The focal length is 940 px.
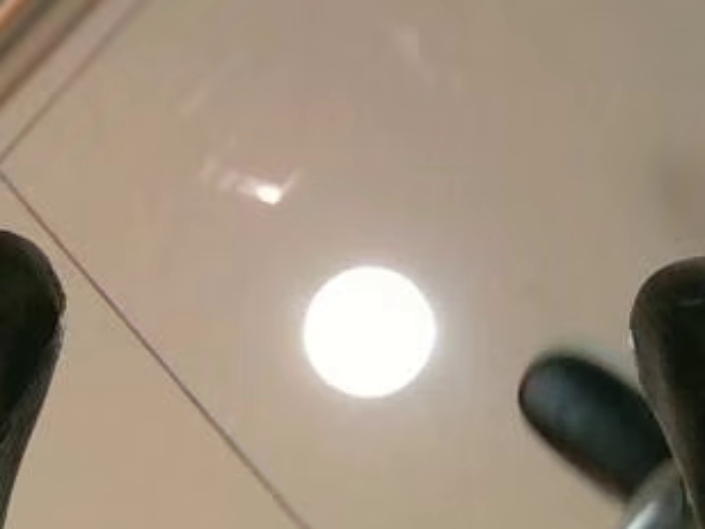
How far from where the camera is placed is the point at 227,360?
71.5cm

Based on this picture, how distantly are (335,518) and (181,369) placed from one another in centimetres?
16.0

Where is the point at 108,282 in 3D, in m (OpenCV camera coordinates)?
(-0.192, 0.014, 0.725)

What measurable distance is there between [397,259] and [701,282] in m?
0.593

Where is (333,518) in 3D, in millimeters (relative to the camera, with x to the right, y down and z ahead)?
(-15, 184, 695)

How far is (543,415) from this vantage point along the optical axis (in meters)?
0.595

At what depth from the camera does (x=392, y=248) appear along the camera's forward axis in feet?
2.252

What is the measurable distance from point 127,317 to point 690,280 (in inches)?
26.20

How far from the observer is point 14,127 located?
2.371 ft

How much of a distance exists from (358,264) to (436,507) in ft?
0.588

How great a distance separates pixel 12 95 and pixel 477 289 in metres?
0.393

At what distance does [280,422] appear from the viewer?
0.710 m

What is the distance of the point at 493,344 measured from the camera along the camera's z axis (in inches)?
26.41

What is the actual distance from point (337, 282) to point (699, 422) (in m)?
0.601

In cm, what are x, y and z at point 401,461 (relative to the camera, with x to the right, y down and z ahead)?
(3.4, 14.0, 68.3)

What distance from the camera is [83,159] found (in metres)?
0.718

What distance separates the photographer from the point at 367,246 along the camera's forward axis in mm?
690

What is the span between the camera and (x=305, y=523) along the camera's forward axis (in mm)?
701
